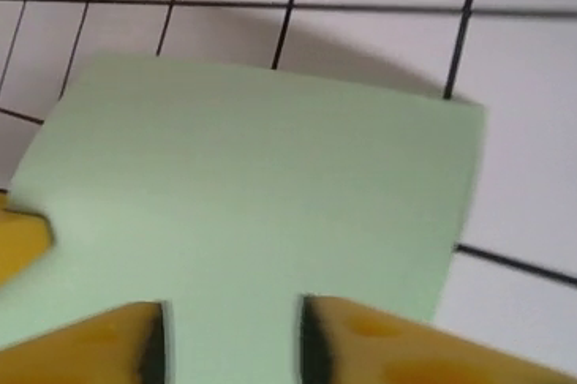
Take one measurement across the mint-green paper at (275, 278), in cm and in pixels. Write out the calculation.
Physical size ≈ 16.8 cm
Opposite edges: (57, 243), (433, 304)
Apparent size = √((433 − 57)² + (304 − 243)²) = 381 px
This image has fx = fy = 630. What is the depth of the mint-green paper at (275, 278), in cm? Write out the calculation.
Distance from the camera = focal length × physical size ÷ apparent size = 630 × 16.8 ÷ 381 = 27.8 cm
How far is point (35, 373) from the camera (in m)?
0.07
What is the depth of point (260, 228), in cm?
29.5
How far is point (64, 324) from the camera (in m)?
0.29
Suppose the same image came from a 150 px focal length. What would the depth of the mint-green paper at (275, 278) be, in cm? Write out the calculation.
Distance from the camera = focal length × physical size ÷ apparent size = 150 × 16.8 ÷ 381 = 6.6 cm
